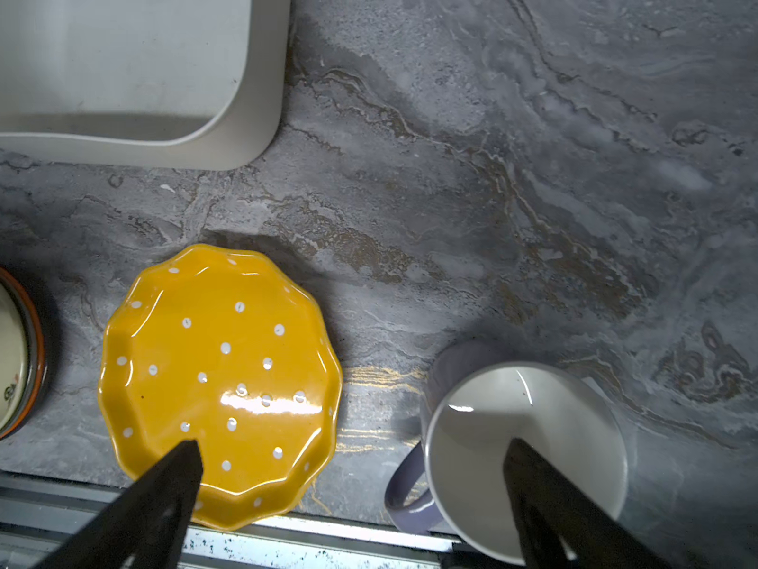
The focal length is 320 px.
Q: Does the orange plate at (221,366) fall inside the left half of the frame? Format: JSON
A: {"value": "yes"}
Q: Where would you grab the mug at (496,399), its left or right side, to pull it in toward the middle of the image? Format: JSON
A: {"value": "left"}
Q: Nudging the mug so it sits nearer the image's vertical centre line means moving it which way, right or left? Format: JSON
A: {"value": "left"}
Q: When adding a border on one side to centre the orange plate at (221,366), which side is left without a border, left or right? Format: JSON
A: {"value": "right"}
